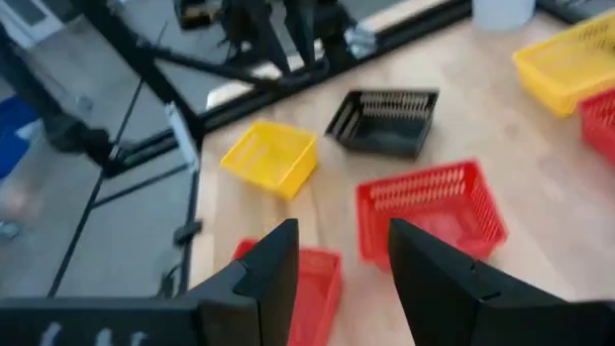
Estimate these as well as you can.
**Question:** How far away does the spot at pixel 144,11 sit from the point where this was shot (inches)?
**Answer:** 191.9

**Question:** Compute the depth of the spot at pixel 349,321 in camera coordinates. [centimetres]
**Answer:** 38.3

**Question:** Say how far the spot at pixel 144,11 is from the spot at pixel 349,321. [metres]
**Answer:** 5.728

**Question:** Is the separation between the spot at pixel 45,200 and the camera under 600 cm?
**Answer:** yes

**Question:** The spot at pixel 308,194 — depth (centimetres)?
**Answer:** 52.9

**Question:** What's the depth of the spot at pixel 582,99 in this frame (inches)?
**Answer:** 16.0

